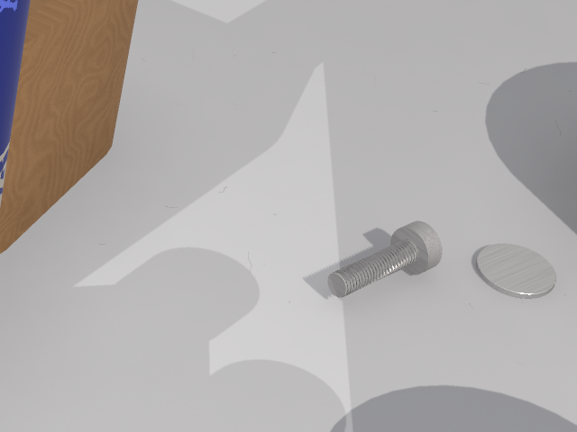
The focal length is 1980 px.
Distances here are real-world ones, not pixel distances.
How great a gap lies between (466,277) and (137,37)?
153 mm

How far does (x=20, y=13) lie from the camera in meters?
0.472

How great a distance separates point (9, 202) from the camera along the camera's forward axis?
560mm

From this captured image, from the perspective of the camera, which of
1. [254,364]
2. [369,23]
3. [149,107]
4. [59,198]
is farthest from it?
[369,23]

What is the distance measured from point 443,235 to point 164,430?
138mm

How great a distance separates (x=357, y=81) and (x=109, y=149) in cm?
10.6

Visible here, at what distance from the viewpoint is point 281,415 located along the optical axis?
0.538 meters

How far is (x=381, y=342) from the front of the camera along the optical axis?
0.572 meters

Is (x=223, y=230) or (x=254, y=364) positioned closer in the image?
(x=254, y=364)

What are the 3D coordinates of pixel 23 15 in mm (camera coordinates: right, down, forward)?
(-63, -48, 475)

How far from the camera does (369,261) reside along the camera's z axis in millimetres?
584

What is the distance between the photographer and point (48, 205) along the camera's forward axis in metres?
0.590

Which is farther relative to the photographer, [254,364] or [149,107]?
[149,107]

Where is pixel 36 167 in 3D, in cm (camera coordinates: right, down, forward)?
(-7.2, -1.4, 56.8)

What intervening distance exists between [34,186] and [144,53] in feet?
0.374

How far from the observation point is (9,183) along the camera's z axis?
555mm

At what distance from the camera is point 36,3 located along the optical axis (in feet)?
2.021
